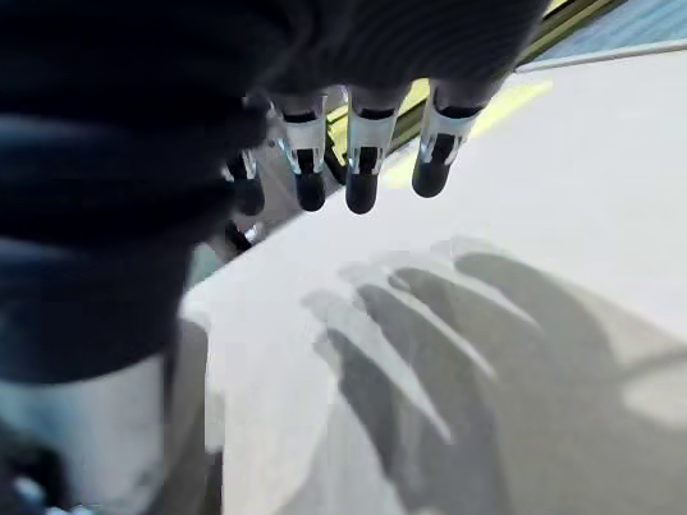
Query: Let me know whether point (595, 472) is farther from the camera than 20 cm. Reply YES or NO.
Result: NO
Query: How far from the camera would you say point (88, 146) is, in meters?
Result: about 0.049 m
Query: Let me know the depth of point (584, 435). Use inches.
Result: about 3.7 in
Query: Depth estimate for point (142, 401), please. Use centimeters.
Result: about 8.6 cm
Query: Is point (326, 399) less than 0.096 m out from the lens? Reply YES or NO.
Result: NO
